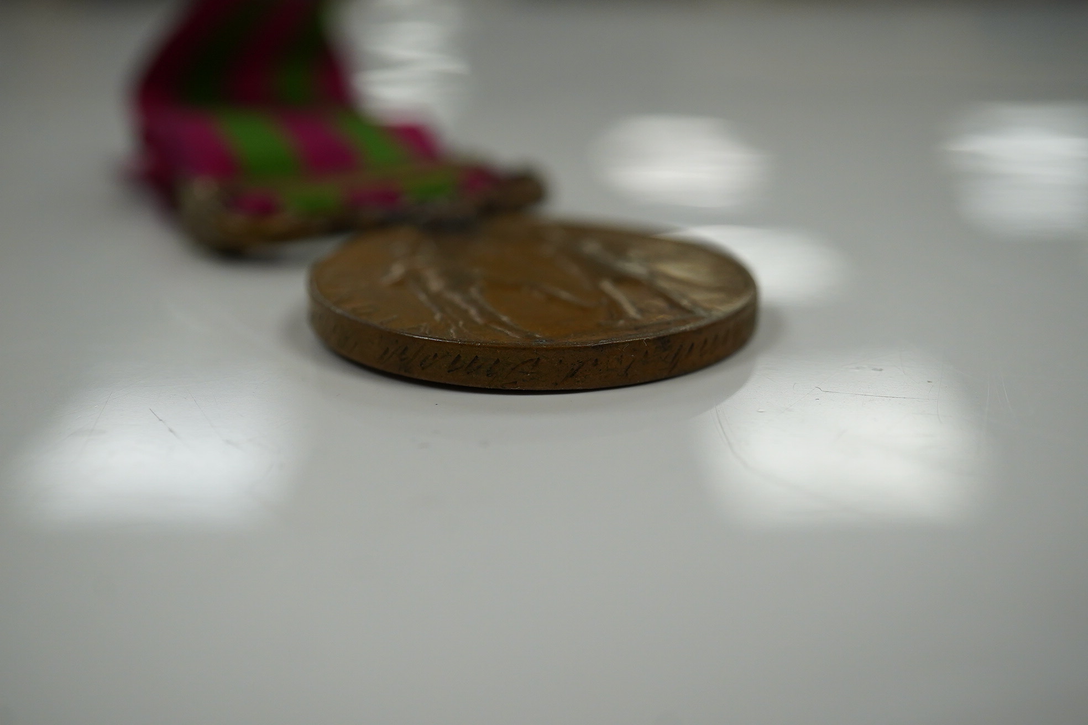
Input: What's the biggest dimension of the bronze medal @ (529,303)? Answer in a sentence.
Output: It's 0.036 meters long.
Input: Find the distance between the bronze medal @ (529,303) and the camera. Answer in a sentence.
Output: The depth is 0.130 meters.
